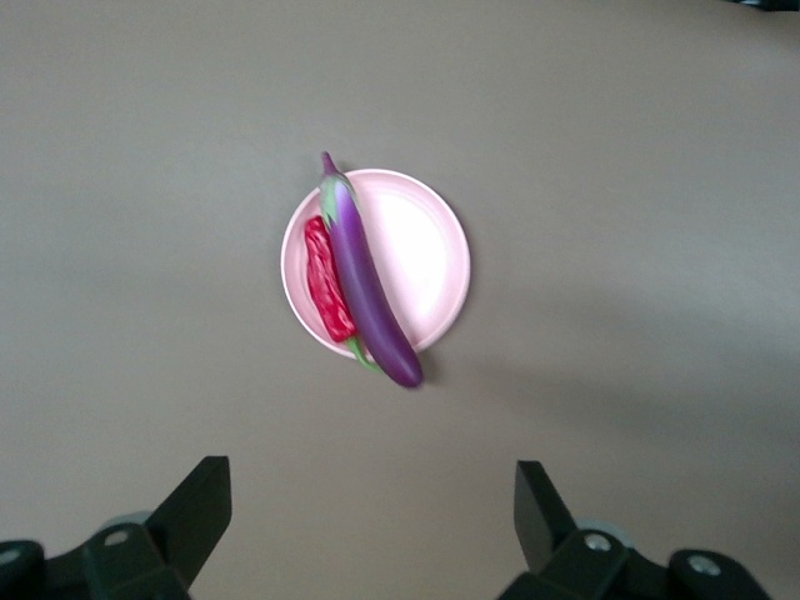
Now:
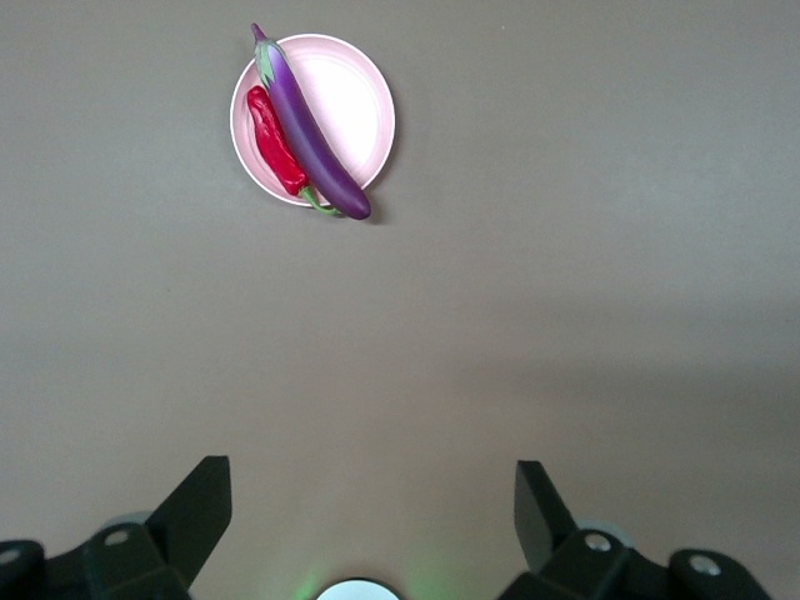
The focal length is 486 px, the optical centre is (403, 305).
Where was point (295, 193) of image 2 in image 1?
[340, 340]
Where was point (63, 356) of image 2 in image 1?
[66, 457]
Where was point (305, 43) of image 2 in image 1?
[379, 177]
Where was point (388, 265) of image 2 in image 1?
[432, 430]
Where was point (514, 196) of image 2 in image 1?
[592, 381]
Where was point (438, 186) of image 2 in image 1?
[504, 354]
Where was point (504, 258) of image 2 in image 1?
[568, 447]
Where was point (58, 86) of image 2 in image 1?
[110, 180]
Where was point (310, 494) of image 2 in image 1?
out of view
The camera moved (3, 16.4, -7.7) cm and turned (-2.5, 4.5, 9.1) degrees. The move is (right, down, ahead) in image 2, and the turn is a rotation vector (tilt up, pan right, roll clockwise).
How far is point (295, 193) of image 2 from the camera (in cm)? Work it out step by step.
Same point in image 1: (340, 340)
Lens distortion: small
Without the rotation = (340, 340) rotated by (2.5, -4.5, -9.1) degrees = (306, 332)
Disparity in y = 332 - 193 = 139 px
Pixels from centre = 332 - 305 = 27 px
Depth = (focal length × move down - pixels from centre × move ahead) / disparity = (486 × 16.4 - 27 × (-7.7)) / 139 = (7970.4 - (-207.9)) / 139 = 8178.3 / 139 = 58.8 cm
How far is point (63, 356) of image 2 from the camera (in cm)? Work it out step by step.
Same point in image 1: (66, 457)
Lens distortion: small
Without the rotation = (66, 457) rotated by (2.5, -4.5, -9.1) degrees = (41, 498)
Disparity in y = 498 - 356 = 142 px
Pixels from centre = 498 - 305 = 193 px
Depth = (focal length × move down - pixels from centre × move ahead) / disparity = (486 × 16.4 - 193 × (-7.7)) / 142 = (7970.4 - (-1486.1)) / 142 = 9456.5 / 142 = 66.6 cm
